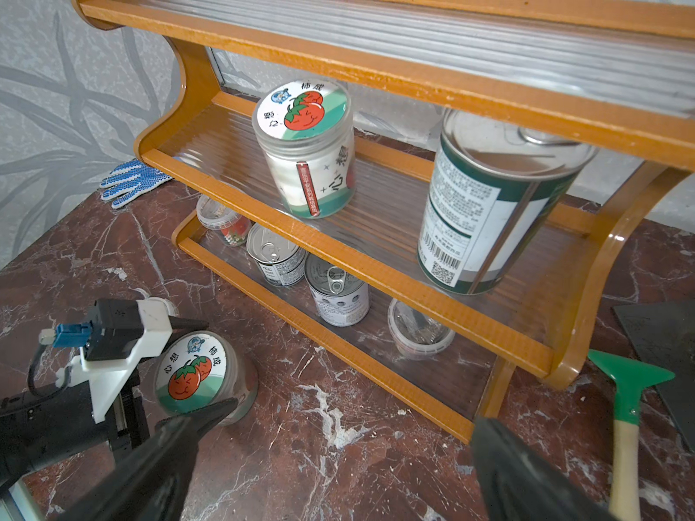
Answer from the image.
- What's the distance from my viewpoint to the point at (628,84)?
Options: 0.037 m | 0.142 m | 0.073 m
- 0.142 m
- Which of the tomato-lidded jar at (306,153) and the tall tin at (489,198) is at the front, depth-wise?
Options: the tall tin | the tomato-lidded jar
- the tall tin
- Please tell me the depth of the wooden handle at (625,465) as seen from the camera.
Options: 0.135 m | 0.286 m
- 0.286 m
